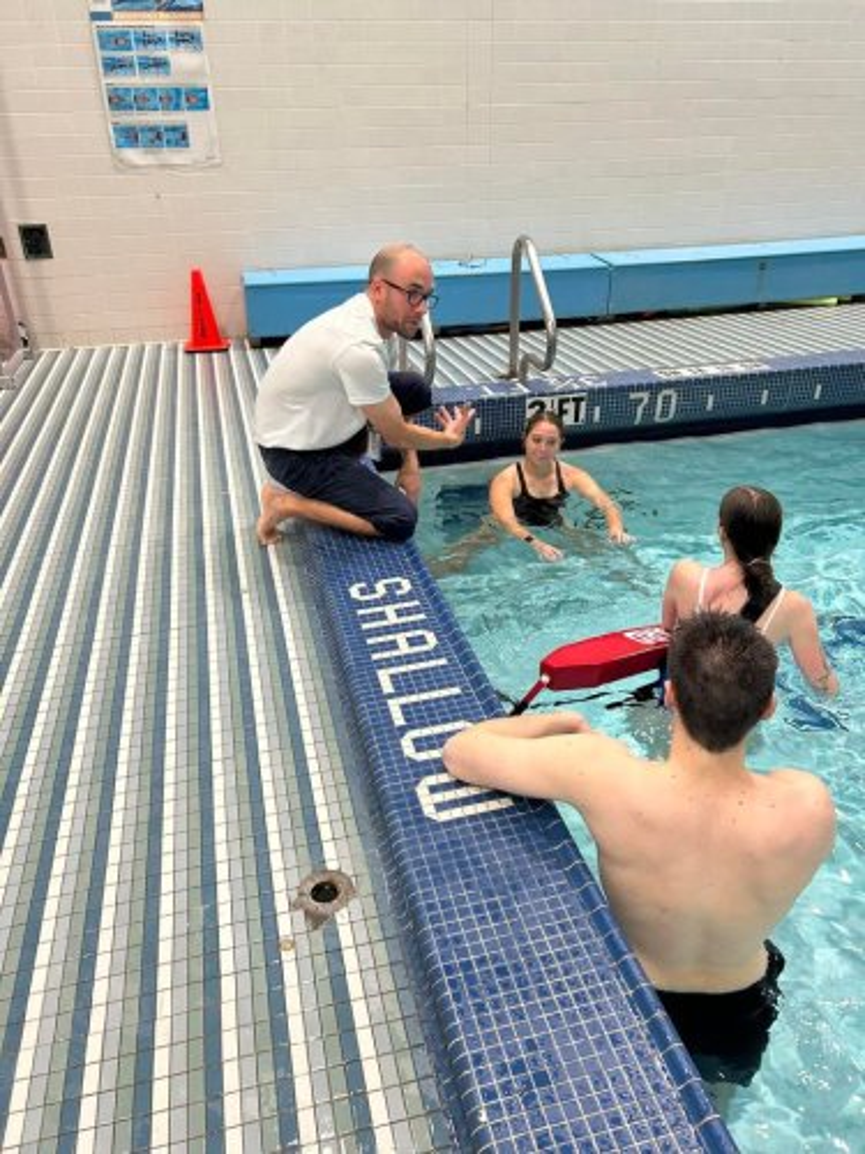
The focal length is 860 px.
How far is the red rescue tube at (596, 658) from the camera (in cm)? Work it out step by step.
Edges: (540, 676), (668, 641)
Actual size: about 35.5 cm
Apparent size = sqrt((668 - 540)^2 + (676 - 641)^2) = 133 px
Distance from the camera = focal length * actual size / apparent size = 860 * 35.5 / 133 = 229.5 cm
